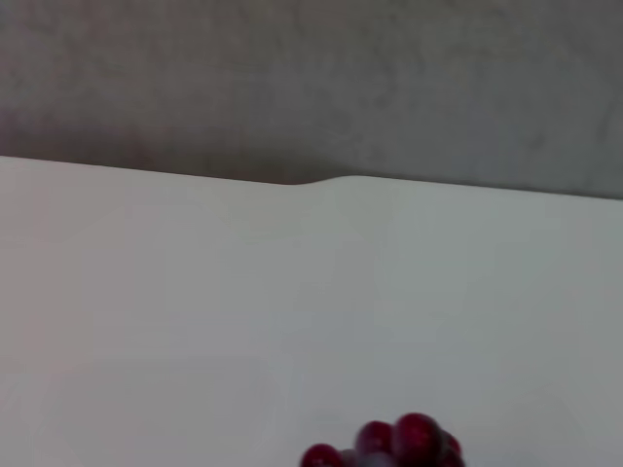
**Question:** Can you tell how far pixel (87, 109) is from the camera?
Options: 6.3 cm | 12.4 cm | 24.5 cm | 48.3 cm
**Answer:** 48.3 cm

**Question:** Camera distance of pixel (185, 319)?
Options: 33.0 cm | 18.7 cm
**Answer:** 33.0 cm

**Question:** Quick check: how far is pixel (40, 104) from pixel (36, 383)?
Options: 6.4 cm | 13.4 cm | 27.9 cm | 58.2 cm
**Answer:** 27.9 cm

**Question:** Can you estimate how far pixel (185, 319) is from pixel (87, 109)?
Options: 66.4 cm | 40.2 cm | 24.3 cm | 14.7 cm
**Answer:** 24.3 cm

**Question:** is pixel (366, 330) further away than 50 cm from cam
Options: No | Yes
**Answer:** No

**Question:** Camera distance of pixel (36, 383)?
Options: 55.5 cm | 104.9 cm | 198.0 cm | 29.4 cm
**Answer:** 29.4 cm

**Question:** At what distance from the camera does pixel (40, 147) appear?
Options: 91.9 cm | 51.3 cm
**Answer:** 51.3 cm

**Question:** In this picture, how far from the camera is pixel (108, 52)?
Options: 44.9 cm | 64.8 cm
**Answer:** 44.9 cm

